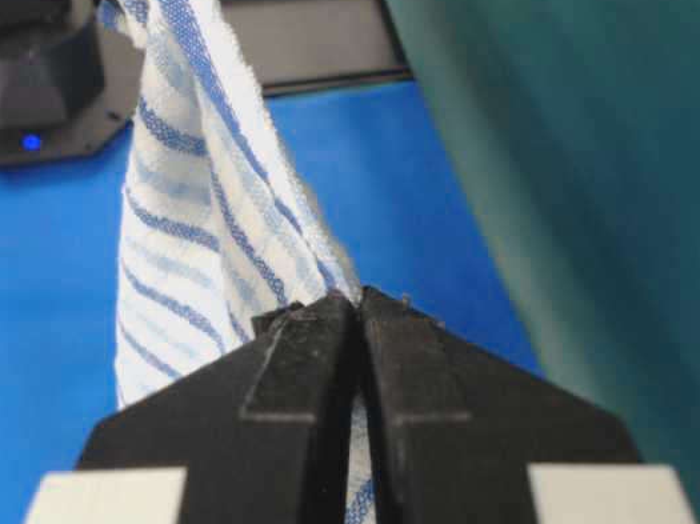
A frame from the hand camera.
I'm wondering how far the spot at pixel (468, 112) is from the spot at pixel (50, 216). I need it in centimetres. Approximately 34.3 cm
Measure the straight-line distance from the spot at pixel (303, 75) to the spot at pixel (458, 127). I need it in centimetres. Approximately 15.2 cm
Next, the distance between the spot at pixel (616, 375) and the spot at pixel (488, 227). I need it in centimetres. Approximately 17.5 cm
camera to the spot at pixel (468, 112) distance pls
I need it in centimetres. Approximately 71.5 cm
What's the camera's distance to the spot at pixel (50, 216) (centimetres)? Approximately 66.8 cm
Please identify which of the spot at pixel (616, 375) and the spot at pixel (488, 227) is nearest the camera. The spot at pixel (616, 375)
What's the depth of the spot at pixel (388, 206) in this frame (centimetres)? Approximately 70.8 cm
